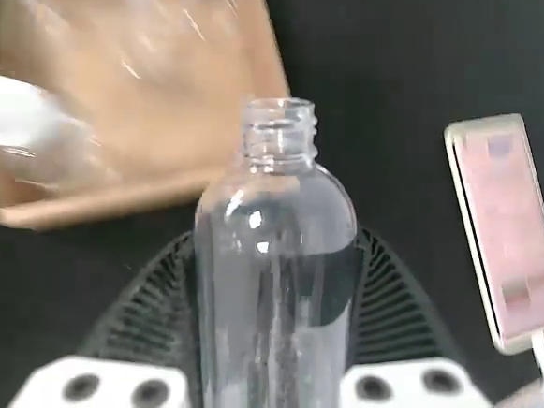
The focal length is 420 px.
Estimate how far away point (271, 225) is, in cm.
10.7
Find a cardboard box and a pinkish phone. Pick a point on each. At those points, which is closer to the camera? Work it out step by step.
Cardboard box: pixel (140, 145), depth: about 26.4 cm
Pinkish phone: pixel (505, 230), depth: about 32.9 cm
Compare the depths: 26.4 < 32.9
Closer: cardboard box
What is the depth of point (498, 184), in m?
0.329
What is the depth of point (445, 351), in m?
0.084
